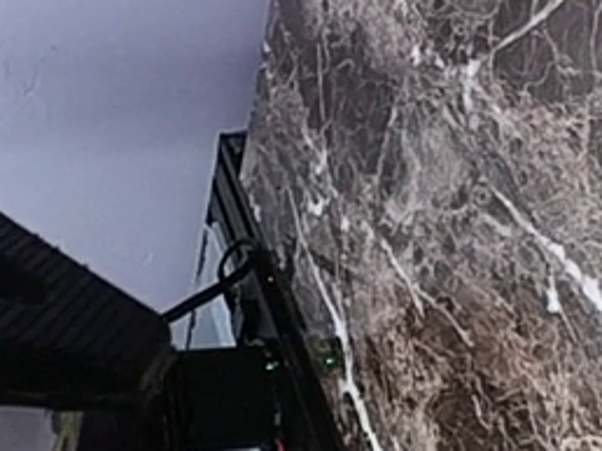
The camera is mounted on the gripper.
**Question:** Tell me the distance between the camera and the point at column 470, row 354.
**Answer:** 29.0 centimetres

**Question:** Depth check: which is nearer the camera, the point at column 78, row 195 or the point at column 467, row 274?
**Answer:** the point at column 467, row 274

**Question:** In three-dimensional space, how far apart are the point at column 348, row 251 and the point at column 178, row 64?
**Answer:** 22.5 centimetres

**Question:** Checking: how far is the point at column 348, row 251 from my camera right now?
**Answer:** 39.4 centimetres

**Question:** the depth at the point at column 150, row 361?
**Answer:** 8.6 centimetres

